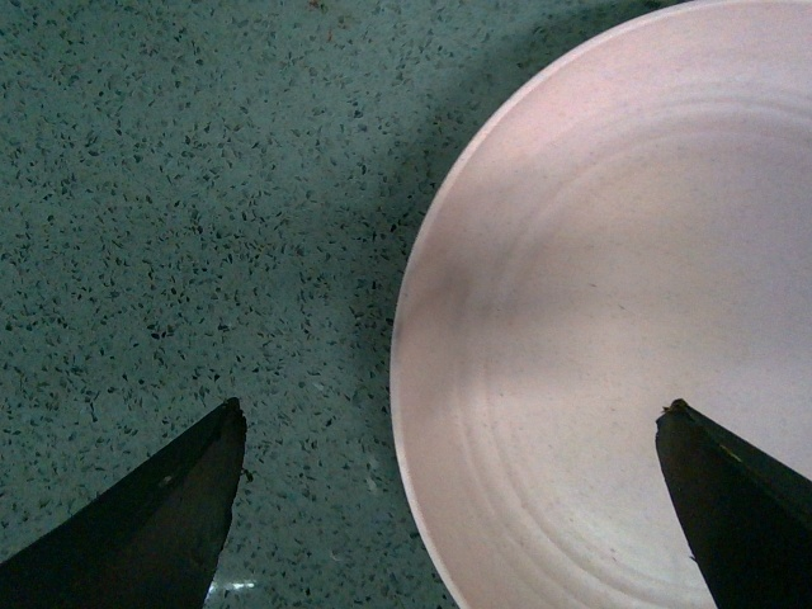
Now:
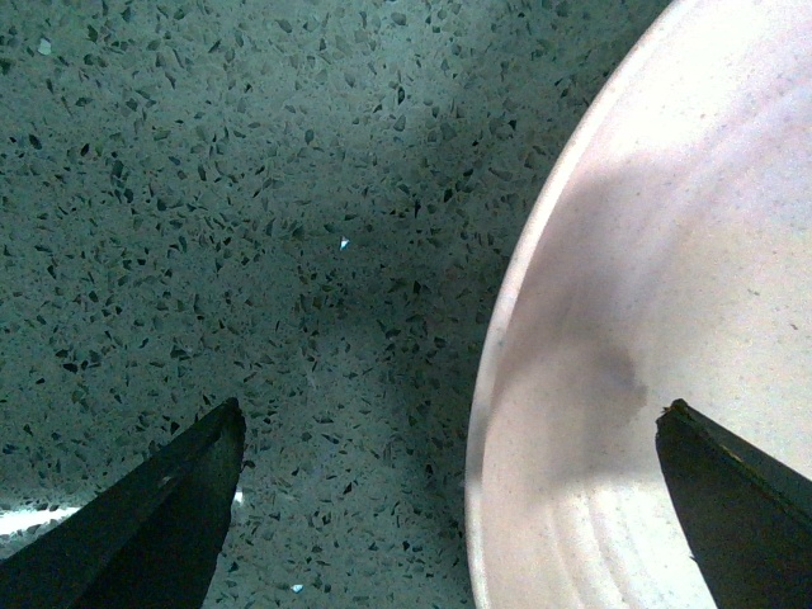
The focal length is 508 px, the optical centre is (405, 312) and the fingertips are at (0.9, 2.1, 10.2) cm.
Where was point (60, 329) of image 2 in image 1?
[151, 311]
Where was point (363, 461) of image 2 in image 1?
[339, 402]
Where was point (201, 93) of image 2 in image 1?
[246, 170]
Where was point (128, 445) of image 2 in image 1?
[186, 389]
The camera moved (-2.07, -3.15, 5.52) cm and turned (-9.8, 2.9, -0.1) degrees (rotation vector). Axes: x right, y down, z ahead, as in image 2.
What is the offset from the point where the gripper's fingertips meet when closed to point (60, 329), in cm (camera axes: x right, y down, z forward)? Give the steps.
Match in image 1: (151, 311)
Lens distortion: small
Corrected for the turn = (151, 311) rotated by (9.8, -2.9, 0.1) degrees = (114, 221)
Disparity in y = 221 - 329 = -108 px
Pixels from centre = 221 - 312 = -91 px
Depth = (focal length * move down - pixels from centre * move ahead) / disparity = (508 * (-3.15) - (-91) * 5.52) / (-108) = (-1600.2 - (-502.32)) / (-108) = -1097.88 / (-108) = 10.2 cm
Right of the camera = (x - centre x) * depth / focal length = (60 - 405) * 10.2 / 508 = -6.9 cm
Down from the camera = (y - centre y) * depth / focal length = (329 - 312) * 10.2 / 508 = 0.3 cm
Offset = (right, down, depth) - fingertips = (-6.9, 0.3, 10.2) - (0.9, 2.1, 10.2) = (-7.8, -1.8, 0.0) cm
Would the fingertips close on that exact spot? no
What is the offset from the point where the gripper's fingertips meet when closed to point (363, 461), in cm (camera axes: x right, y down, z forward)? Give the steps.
Match in image 1: (339, 402)
Lens distortion: small
Corrected for the turn = (339, 402) rotated by (9.8, -2.9, 0.1) degrees = (314, 314)
Disparity in y = 314 - 461 = -147 px
Pixels from centre = 314 - 312 = 2 px
Depth = (focal length * move down - pixels from centre * move ahead) / disparity = (508 * (-3.15) - 2 * 5.52) / (-147) = (-1600.2 - 11.04) / (-147) = -1611.24 / (-147) = 11.0 cm
Right of the camera = (x - centre x) * depth / focal length = (363 - 405) * 11.0 / 508 = -0.9 cm
Down from the camera = (y - centre y) * depth / focal length = (461 - 312) * 11.0 / 508 = 3.2 cm
Offset = (right, down, depth) - fingertips = (-0.9, 3.2, 11.0) - (0.9, 2.1, 10.2) = (-1.8, 1.1, 0.8) cm
Would the fingertips close on that exact spot? maybe
